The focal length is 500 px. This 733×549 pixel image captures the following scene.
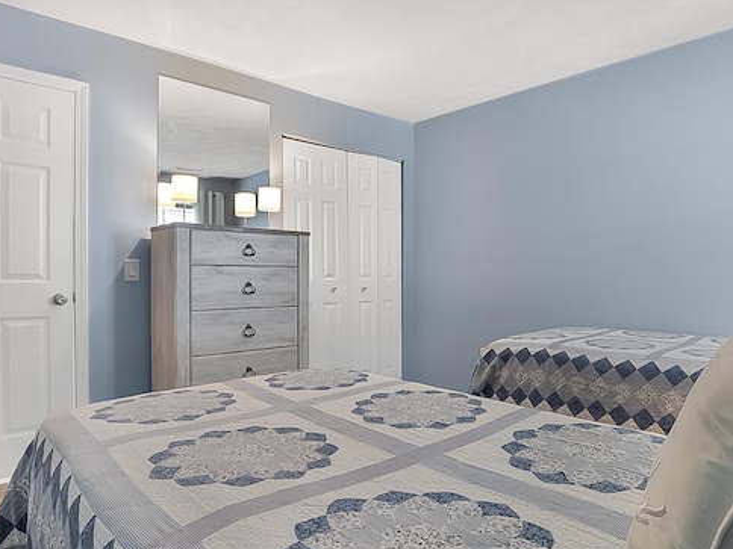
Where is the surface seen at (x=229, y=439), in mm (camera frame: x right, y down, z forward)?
(-317, 385, 1170)

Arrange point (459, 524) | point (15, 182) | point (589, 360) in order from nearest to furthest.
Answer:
point (459, 524) < point (589, 360) < point (15, 182)

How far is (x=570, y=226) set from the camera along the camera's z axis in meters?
3.57

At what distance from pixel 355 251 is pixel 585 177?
1907 millimetres

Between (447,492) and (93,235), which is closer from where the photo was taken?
(447,492)

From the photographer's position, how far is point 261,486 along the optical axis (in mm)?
918

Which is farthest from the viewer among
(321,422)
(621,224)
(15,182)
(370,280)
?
(370,280)

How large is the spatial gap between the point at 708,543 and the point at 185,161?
3.36 metres

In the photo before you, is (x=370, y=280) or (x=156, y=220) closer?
(x=156, y=220)

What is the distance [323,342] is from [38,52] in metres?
2.57

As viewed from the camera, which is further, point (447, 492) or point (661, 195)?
point (661, 195)

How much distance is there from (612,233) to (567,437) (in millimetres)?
2616

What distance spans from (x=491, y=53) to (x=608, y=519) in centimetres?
307

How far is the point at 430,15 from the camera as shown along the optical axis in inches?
108

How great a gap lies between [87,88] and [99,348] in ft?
4.89

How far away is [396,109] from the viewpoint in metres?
4.34

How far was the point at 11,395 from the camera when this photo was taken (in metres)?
2.73

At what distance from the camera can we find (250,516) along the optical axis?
2.63 ft

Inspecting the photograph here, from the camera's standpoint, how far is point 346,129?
13.8 feet

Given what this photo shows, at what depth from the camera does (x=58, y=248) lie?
9.44 feet

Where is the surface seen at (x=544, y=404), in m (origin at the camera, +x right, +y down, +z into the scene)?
(0.88, 0.64, 2.39)

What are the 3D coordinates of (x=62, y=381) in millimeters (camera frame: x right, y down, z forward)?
(-1687, 602, 2866)

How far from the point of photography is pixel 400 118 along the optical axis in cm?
460
